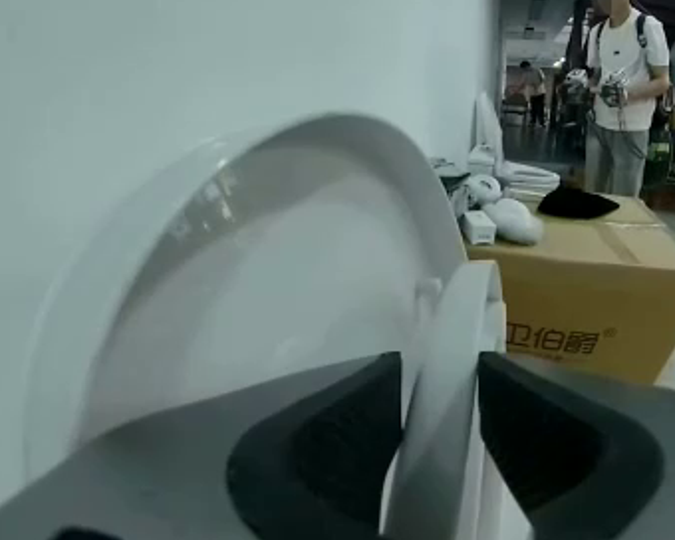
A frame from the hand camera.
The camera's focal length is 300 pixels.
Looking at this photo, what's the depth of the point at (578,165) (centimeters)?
239.0 centimeters.
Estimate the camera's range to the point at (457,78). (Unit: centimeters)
119.6 centimeters.
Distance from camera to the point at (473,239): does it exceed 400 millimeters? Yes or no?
Yes.
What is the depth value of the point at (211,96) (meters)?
0.296 meters.
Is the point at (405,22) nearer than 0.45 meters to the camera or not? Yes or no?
No.
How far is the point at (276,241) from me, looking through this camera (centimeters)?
15.6 centimeters.
